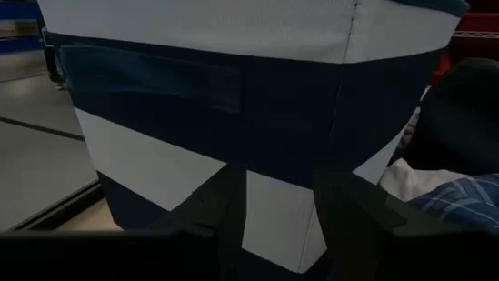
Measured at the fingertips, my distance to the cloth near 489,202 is 15.5 cm.
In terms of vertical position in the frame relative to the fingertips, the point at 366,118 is further up.
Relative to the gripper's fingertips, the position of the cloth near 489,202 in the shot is lower.
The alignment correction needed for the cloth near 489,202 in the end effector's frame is 13.4 cm to the right and 5.4 cm down.
